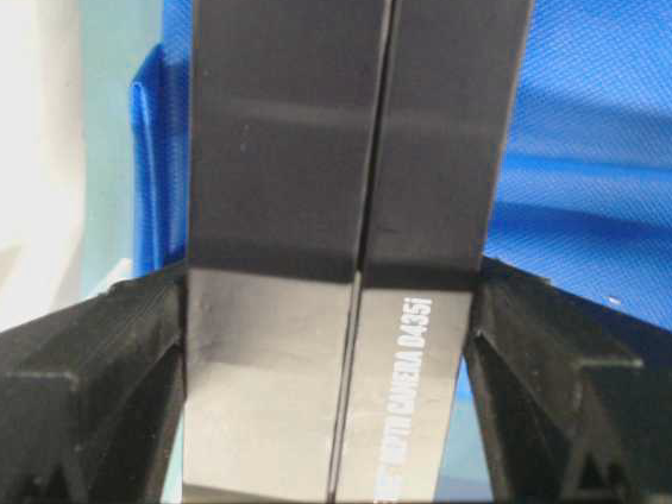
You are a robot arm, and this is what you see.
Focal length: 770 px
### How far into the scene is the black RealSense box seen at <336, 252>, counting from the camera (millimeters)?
The estimated depth of the black RealSense box seen at <336, 252> from the camera is 132 mm.

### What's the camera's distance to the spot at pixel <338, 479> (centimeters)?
The spot at pixel <338, 479> lies at roughly 15.3 cm from the camera.

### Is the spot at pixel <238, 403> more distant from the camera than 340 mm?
nope

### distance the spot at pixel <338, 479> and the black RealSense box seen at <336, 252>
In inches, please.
A straight line from the spot at pixel <338, 479> to the black RealSense box seen at <336, 252> would be 2.0 in long.

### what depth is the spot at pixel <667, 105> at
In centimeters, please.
The depth of the spot at pixel <667, 105> is 20.5 cm.

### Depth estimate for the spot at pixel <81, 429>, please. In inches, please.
The spot at pixel <81, 429> sits 3.9 in from the camera.

